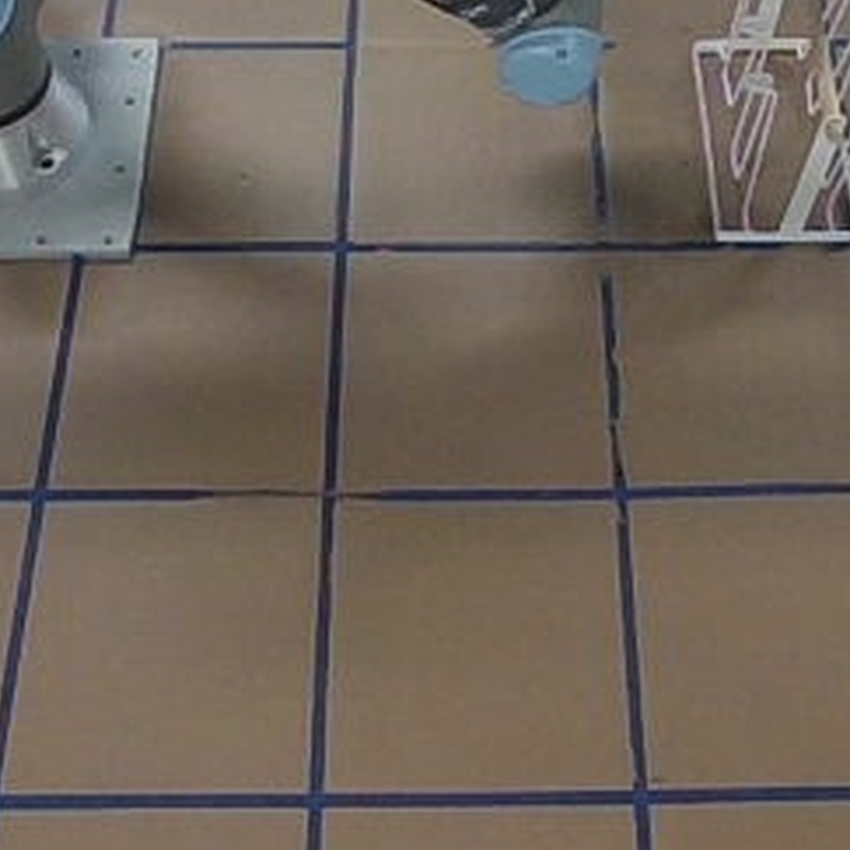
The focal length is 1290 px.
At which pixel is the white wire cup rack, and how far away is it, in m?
(778, 169), 1.207 m
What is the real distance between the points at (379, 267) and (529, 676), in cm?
38.9
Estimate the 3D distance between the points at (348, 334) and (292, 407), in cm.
8.5
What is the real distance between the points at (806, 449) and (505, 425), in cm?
25.2
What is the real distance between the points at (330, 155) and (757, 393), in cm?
45.5
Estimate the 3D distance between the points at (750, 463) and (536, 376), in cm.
19.3
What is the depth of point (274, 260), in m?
1.18
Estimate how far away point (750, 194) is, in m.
1.18
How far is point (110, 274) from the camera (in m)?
1.17
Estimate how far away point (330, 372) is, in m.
1.12
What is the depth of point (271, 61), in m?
1.29
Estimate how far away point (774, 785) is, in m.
0.95
